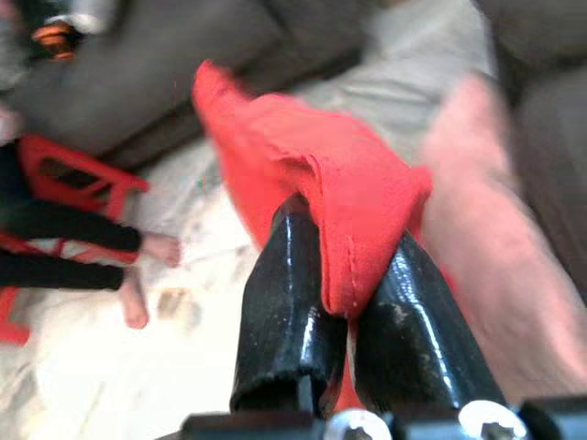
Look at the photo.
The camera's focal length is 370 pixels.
Camera-wise, the red fabric at (353, 201) or point (505, 298), which is closer?
the red fabric at (353, 201)
Camera-wise, point (280, 15) or point (549, 337), which is closer?
point (549, 337)
Camera-wise, point (520, 16) or point (127, 306), which is closer?
point (520, 16)
How far is point (543, 338) from where the picture was taken (mm)?
360 millimetres
How much distance separates the camera from point (565, 196) (mm)?
343 millimetres
Now find how far point (280, 15) is from the red fabric at (353, 201). [mm]
944 millimetres
how far is it point (127, 306) to point (520, 16)
[mm]
1105 millimetres
